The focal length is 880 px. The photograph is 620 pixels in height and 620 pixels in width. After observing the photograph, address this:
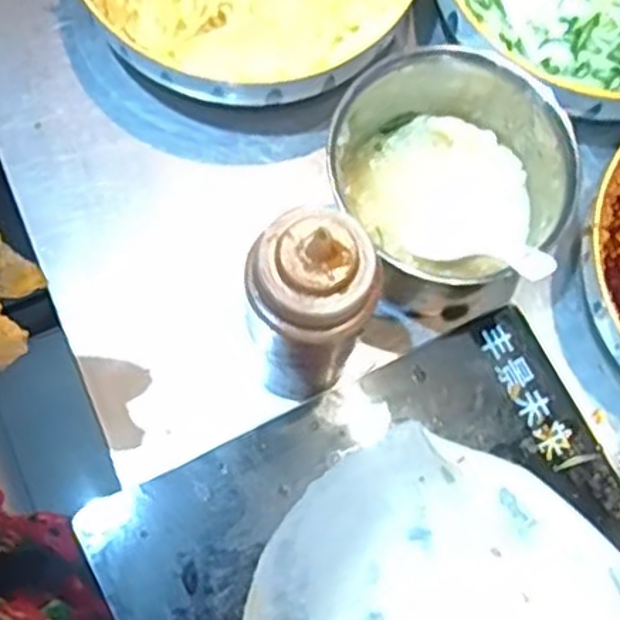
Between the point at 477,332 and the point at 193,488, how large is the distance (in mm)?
199

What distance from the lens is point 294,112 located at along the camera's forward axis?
0.606m

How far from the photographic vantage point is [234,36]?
0.573 meters

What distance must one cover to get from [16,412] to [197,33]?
0.870 m

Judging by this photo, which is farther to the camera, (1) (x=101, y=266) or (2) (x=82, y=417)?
(2) (x=82, y=417)

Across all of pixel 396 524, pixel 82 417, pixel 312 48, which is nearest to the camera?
pixel 396 524

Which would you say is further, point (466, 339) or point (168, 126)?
point (168, 126)

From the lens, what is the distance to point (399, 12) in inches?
22.88

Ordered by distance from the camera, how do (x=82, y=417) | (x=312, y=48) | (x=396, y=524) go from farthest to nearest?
(x=82, y=417)
(x=312, y=48)
(x=396, y=524)

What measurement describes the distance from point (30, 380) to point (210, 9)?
872 millimetres

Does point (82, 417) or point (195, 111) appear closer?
point (195, 111)

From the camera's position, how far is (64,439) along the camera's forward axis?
1288mm

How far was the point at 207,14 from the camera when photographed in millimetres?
570

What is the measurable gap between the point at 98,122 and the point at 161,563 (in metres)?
0.299

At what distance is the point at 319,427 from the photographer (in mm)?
528

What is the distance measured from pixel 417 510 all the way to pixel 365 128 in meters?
0.244

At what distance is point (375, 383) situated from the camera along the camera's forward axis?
1.752 ft

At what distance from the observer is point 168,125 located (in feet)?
2.008

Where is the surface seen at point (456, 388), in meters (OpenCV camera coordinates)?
(0.090, 0.048, 0.538)

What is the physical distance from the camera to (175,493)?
20.04 inches

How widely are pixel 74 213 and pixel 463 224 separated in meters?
0.251

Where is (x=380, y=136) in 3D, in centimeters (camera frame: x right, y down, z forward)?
(4.6, -11.2, 58.8)

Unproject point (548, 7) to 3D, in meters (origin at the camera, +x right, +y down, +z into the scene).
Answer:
(0.167, -0.211, 0.638)
